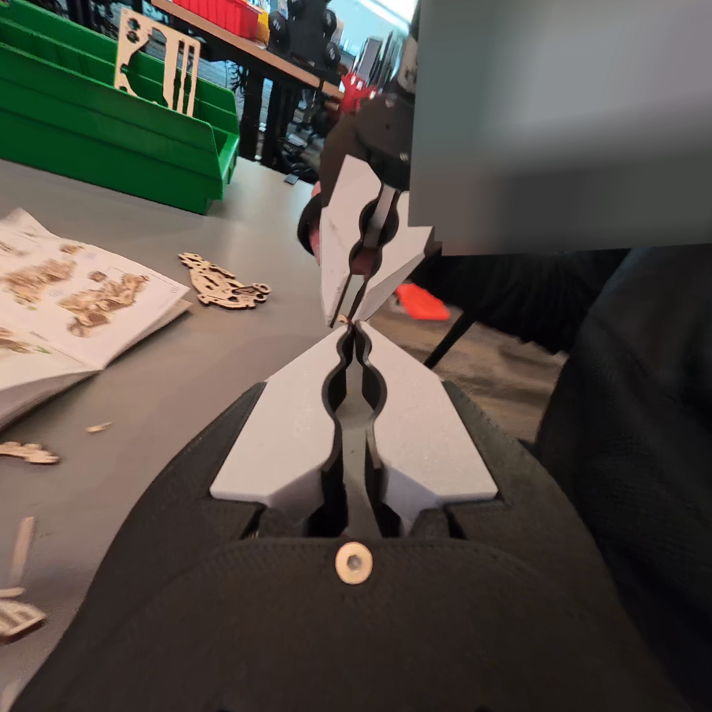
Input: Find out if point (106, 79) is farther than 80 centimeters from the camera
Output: no
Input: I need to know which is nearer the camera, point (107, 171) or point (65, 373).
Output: point (65, 373)
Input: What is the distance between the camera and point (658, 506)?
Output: ~13.6 centimeters
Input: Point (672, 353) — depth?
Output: ~16.8 centimeters
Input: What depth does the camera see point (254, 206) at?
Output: ~44.9 centimeters
